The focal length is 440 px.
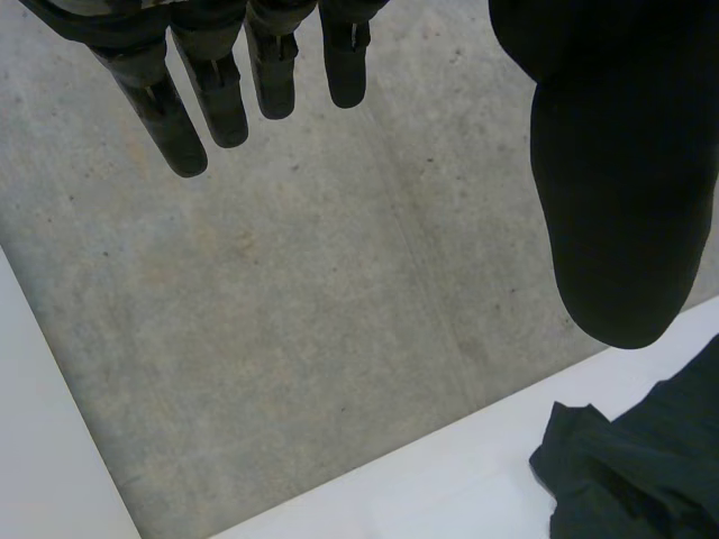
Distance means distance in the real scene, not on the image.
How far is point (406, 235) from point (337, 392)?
27.9 centimetres

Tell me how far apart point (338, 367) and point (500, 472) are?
28.1 centimetres

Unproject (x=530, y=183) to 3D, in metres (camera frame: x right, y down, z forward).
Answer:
(0.293, -0.155, 0.756)

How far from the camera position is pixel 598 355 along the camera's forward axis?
30.73 inches

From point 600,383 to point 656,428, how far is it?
0.334 meters

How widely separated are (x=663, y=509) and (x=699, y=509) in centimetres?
2.8

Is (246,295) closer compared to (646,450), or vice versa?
(646,450)

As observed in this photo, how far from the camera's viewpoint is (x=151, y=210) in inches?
25.89

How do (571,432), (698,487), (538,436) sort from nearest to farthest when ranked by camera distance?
(698,487)
(571,432)
(538,436)

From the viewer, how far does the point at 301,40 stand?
68.1 cm

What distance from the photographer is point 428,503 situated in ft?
1.981

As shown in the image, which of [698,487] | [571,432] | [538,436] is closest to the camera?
[698,487]

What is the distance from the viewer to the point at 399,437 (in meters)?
0.737

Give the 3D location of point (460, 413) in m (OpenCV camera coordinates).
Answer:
(0.170, 0.240, 0.752)

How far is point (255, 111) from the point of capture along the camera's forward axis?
672mm

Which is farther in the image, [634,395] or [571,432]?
[634,395]

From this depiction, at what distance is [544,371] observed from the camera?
77.5cm

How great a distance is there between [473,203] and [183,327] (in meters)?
0.506

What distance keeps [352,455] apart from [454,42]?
0.700m

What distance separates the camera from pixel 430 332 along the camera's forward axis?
738mm

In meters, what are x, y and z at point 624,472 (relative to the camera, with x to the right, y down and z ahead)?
(0.225, 0.170, 0.373)

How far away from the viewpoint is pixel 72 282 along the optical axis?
646mm

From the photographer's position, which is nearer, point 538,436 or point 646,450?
point 646,450
